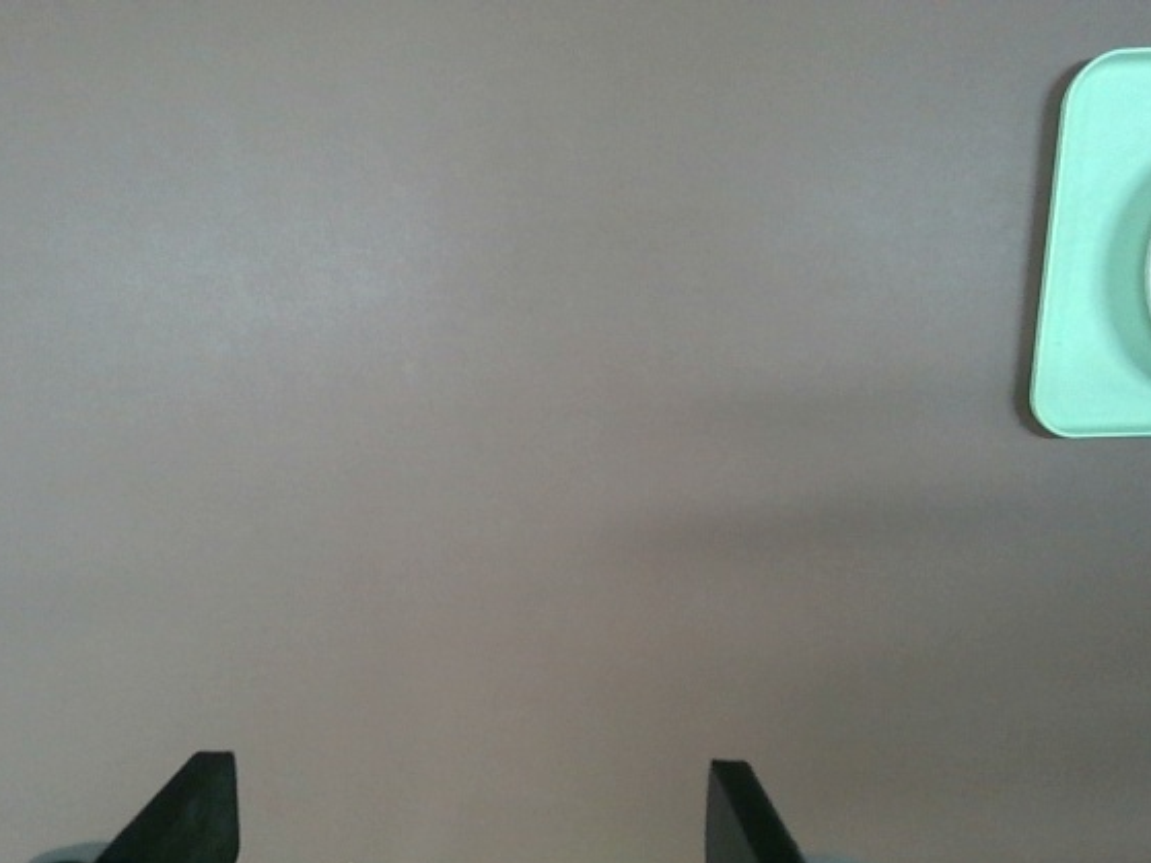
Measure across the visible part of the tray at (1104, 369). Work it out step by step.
Actual size ≈ 26.4 cm
Opposite edges: (1102, 56), (1102, 435)
Size in the image = 435 − 56 = 379 px
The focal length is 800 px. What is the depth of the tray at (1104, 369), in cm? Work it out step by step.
Depth = focal length × actual size / size in the image = 800 × 26.4 / 379 = 55.7 cm
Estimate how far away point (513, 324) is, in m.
0.593
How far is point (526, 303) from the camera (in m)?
0.590
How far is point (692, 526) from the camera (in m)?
0.623
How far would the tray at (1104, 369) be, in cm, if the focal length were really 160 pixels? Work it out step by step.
Depth = focal length × actual size / size in the image = 160 × 26.4 / 379 = 11.1 cm
